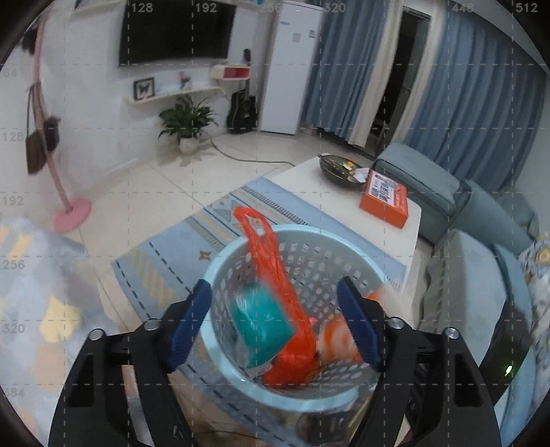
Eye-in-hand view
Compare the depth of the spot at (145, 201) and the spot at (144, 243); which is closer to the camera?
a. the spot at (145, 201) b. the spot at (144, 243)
b.
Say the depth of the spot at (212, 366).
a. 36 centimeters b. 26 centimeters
a.
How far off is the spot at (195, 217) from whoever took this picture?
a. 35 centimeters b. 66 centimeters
b.
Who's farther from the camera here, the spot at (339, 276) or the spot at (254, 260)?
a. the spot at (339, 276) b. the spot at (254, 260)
a.
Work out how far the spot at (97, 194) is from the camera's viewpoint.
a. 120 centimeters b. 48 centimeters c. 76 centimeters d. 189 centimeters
a.
